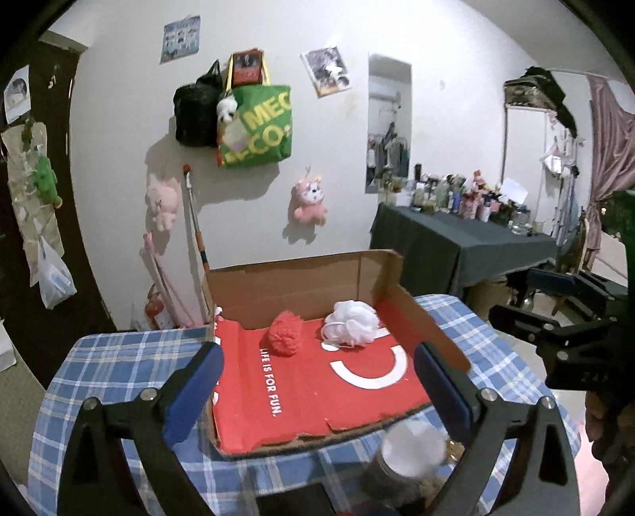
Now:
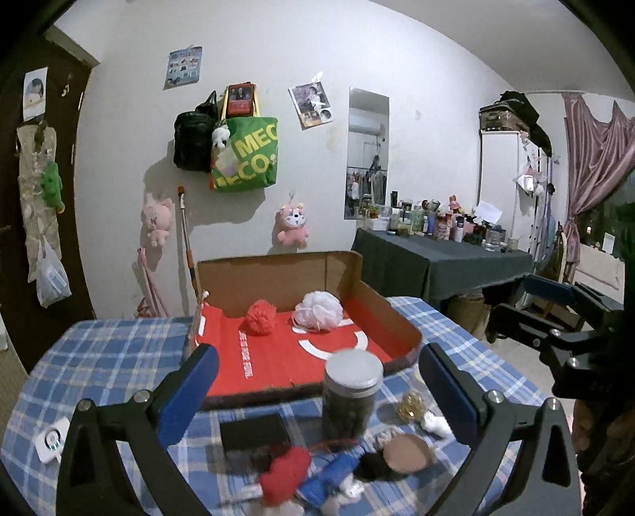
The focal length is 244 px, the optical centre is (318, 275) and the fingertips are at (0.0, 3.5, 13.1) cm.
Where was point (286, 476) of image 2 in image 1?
out of view
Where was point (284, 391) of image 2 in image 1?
[319, 437]
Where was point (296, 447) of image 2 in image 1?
[340, 513]
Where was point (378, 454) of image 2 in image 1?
[418, 502]
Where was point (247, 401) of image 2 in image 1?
[279, 450]
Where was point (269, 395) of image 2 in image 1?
[302, 443]
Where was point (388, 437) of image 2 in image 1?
[430, 485]
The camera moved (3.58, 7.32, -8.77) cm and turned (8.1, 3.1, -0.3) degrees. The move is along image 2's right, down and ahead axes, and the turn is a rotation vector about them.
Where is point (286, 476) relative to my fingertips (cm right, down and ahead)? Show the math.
Match in image 1: out of view, so can't triangulate
Estimated depth: about 17.2 cm
Right of the camera: about -3.0 cm
Down from the camera: about 19.2 cm
From the fingertips = (right, down, depth) - fingertips = (-3.0, 19.2, 17.2) - (0.0, 3.5, 13.1) = (-3.0, 15.7, 4.1) cm
Between the fingers? no
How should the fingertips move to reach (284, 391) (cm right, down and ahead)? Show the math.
Match in image 1: (319, 437)
Lens distortion: too large to triangulate
Estimated depth: about 29.7 cm
Right of the camera: about -4.5 cm
Down from the camera: about 15.4 cm
From the fingertips = (right, down, depth) - fingertips = (-4.5, 15.4, 29.7) - (0.0, 3.5, 13.1) = (-4.5, 11.9, 16.6) cm
Between the fingers? no
